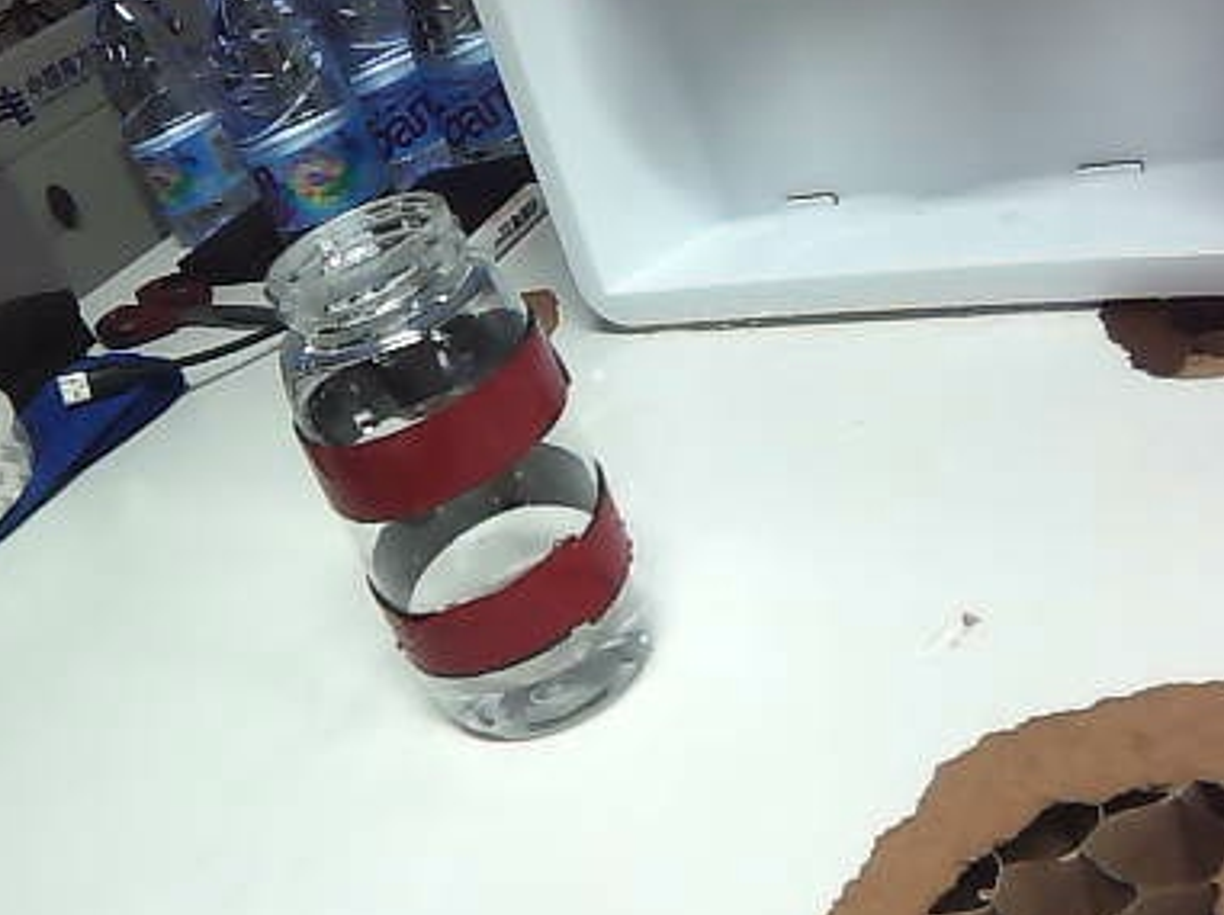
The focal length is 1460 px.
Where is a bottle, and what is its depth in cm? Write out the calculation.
Position in the image: (293, 120)
Opposite edges: (223, 95), (322, 48)
Size in pixels = √((322 - 223)² + (95 - 48)²) = 110 px
True size ≈ 5.6 cm
Distance from the camera = focal length · true size / size in pixels = 1460 · 5.6 / 110 = 74.3 cm
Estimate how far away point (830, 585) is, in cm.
37.1
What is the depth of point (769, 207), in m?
0.53
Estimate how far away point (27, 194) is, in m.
1.98
